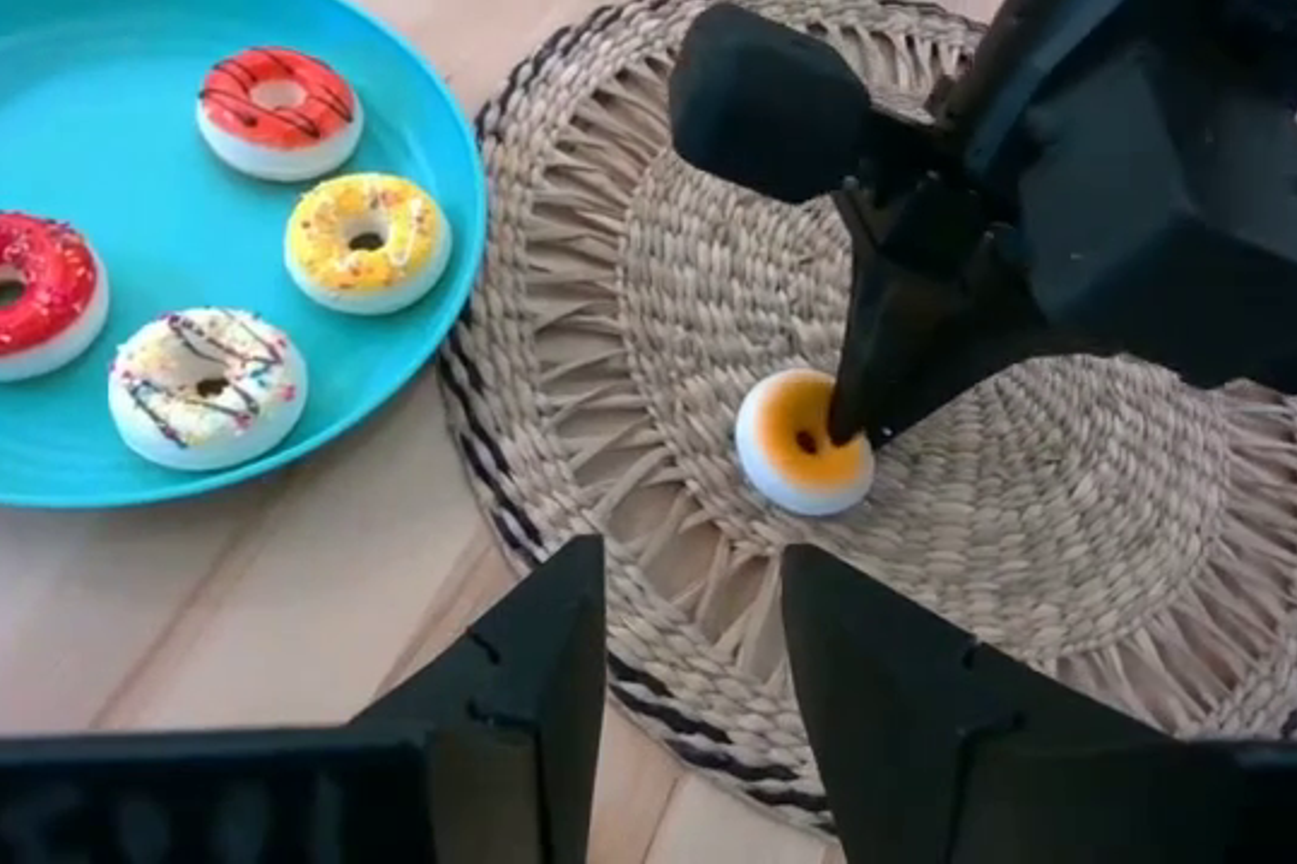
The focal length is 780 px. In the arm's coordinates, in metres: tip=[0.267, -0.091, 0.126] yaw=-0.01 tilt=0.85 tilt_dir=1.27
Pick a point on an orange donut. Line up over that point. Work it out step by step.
Orange donut: at (804, 448)
Where the gripper would land: (540, 691)
Gap right in the picture ~ 0.073 m
Gap up in the picture ~ 0.071 m
Picture right, in the arm's axes = (cos(yaw), sin(yaw)) = (cos(-0.01), sin(-0.01)) = (1.000, -0.010)
Picture up, in the arm's axes = (-sin(yaw), cos(yaw)) = (0.010, 1.000)
Move = gap right * picture right + gap up * picture up = 0.073 * (1.000, -0.010) + 0.071 * (0.010, 1.000) = (0.074, 0.070) m
New position = tip + move = (0.267, -0.091) + (0.074, 0.070) = (0.341, -0.021) m
Distance to move = sqrt(0.074**2 + 0.070**2) = 0.102 m
Already lined up (within 0.02 m)? 0.102 >= 0.02, so no
